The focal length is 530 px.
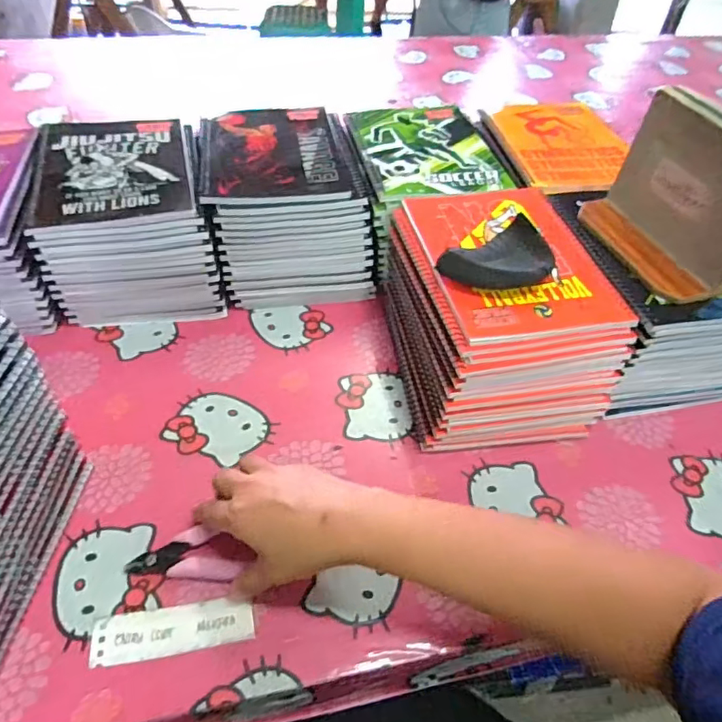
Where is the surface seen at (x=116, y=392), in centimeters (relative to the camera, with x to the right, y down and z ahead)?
(-22.8, 2.9, 49.8)

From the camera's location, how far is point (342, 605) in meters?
0.39

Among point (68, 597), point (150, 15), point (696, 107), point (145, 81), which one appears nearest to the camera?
point (68, 597)

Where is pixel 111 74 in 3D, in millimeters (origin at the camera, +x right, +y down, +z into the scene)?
(-468, -537, 1001)

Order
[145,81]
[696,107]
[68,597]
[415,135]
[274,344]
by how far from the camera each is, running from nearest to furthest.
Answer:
[68,597], [696,107], [274,344], [415,135], [145,81]

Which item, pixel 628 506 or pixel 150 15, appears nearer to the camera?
pixel 628 506

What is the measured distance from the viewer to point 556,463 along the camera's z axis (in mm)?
475

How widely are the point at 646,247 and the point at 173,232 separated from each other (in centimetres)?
44.4

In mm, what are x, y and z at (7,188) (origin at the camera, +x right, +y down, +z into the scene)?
(-342, -167, 517)

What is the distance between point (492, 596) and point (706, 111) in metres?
0.41

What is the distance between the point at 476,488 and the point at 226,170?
15.51 inches

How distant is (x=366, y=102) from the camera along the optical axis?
994 millimetres

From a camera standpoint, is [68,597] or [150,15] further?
[150,15]

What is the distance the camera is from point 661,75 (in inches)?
46.22

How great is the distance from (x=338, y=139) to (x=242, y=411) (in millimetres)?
332

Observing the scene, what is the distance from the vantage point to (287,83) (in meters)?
1.06

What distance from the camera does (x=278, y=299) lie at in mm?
587

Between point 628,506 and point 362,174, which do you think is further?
point 362,174

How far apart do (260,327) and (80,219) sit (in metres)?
0.19

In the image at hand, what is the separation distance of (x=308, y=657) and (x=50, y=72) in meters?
1.09

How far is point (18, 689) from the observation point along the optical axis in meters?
0.34

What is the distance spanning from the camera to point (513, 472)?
1.538 ft

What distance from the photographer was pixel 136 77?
100.0 cm
